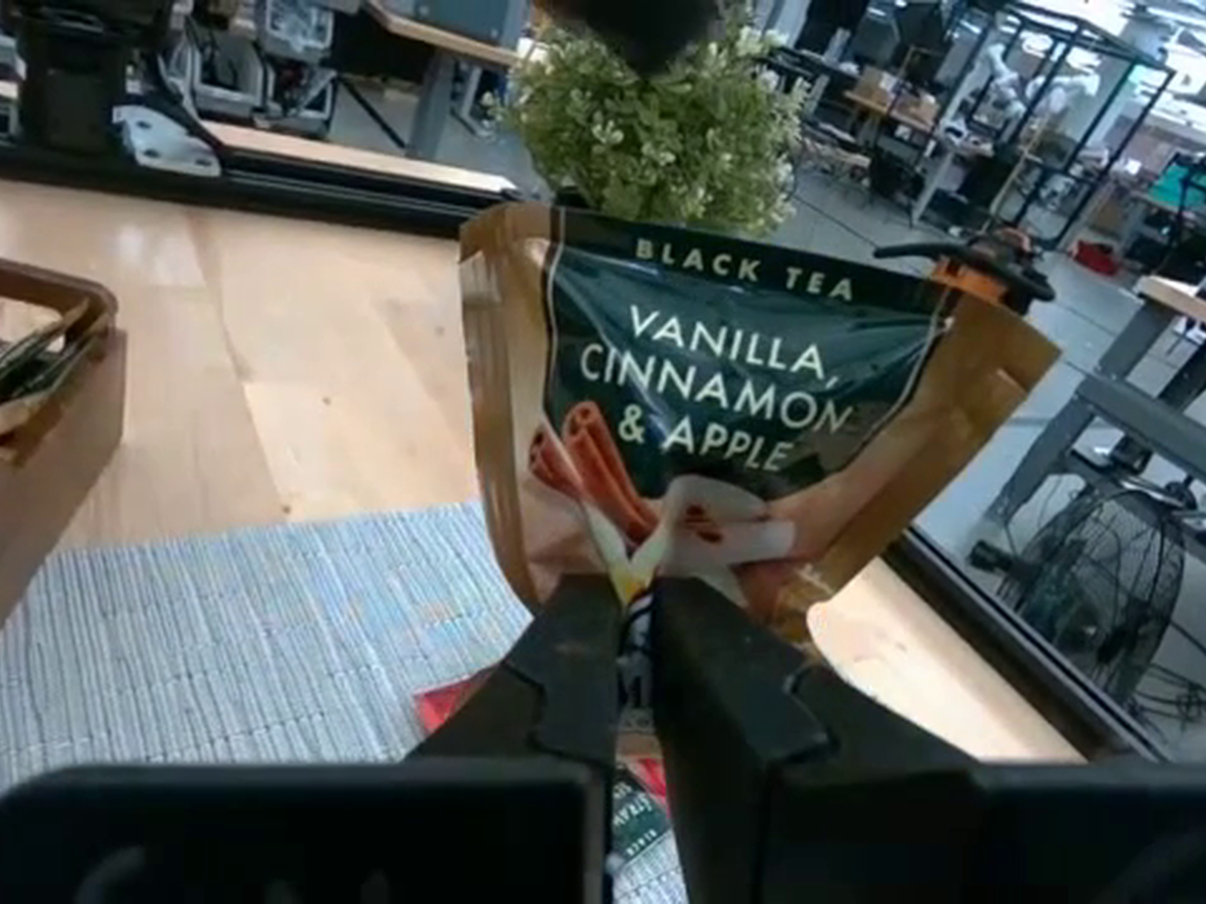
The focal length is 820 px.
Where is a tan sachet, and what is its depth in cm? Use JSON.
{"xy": [742, 392], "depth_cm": 10.4}
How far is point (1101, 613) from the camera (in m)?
1.52
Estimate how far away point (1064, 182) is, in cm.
441.1
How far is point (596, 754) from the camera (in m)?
0.06
